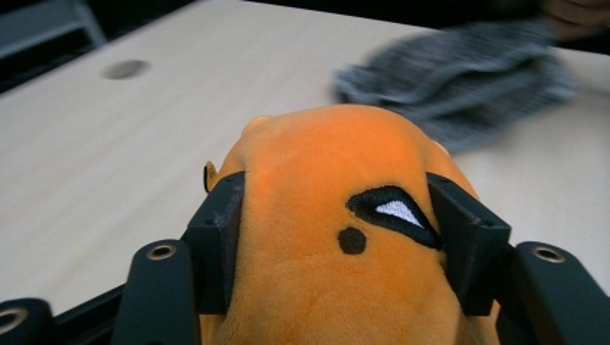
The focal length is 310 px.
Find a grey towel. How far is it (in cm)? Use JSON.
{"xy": [469, 76], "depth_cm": 22.4}
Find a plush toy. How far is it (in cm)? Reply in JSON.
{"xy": [341, 283], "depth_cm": 7.1}
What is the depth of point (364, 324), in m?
0.066
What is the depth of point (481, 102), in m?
0.228
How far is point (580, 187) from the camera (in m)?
0.219
